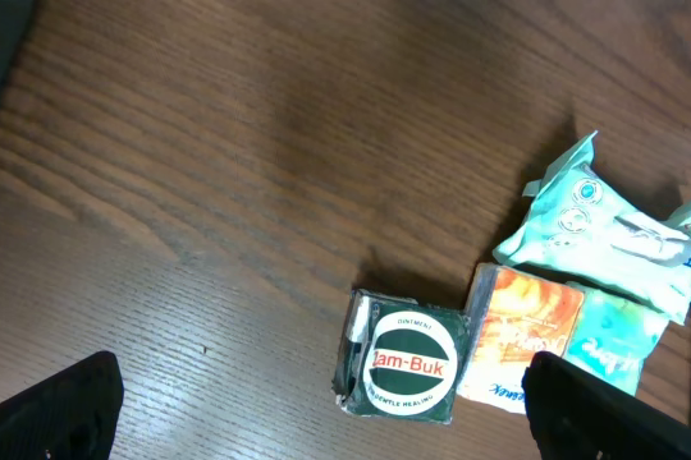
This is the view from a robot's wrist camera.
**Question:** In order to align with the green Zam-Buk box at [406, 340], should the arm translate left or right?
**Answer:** Right.

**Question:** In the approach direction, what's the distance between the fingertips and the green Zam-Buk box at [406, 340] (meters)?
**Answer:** 0.097 m.

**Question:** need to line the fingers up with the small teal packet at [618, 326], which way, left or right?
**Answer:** Right.

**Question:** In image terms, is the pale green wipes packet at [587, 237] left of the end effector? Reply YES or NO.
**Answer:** NO.

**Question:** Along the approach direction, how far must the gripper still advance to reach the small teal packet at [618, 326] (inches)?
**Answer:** 4.1 in.

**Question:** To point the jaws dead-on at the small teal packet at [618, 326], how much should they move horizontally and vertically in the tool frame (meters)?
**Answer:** 0.160 m to the right and 0.070 m down.

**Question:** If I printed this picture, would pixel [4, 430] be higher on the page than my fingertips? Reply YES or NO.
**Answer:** NO.

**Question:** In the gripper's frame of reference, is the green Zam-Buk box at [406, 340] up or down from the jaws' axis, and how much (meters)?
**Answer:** 0.073 m down.

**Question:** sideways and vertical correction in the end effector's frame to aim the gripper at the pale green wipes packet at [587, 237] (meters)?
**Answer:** 0.139 m to the right and 0.024 m down.

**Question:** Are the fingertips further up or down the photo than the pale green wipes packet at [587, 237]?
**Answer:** Down.

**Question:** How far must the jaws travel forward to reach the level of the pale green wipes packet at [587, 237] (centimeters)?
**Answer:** 11.9 cm.

